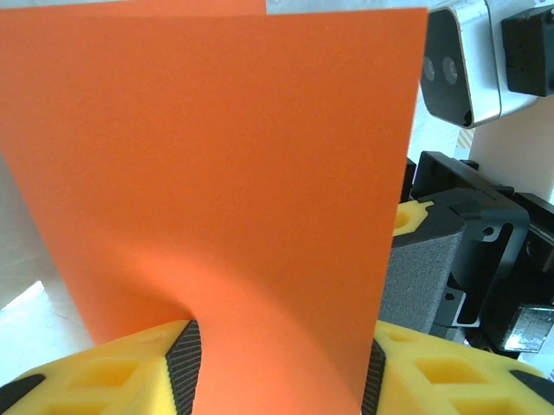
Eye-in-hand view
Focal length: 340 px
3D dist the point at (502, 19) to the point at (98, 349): 141 mm
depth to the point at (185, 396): 83 mm
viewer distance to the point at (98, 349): 72 mm
